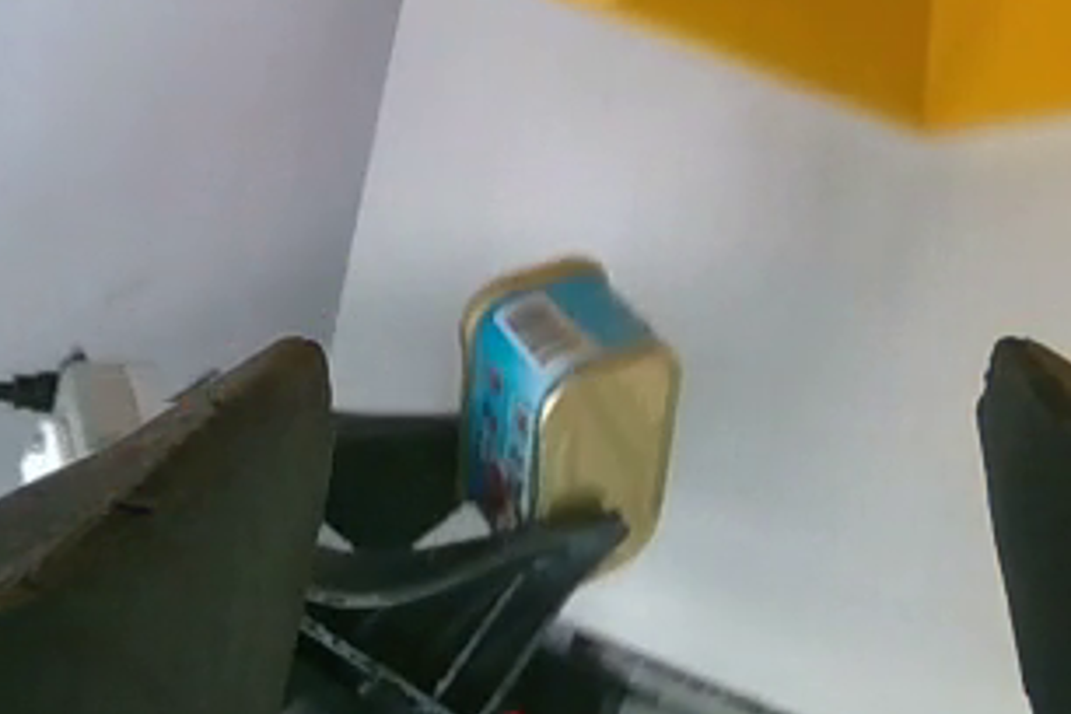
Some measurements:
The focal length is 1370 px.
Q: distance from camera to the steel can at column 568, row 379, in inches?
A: 15.8 in.
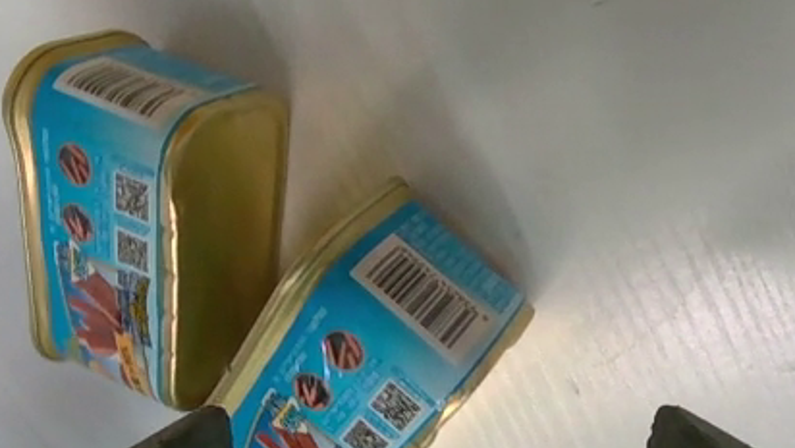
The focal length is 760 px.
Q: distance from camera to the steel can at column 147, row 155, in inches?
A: 7.1 in.
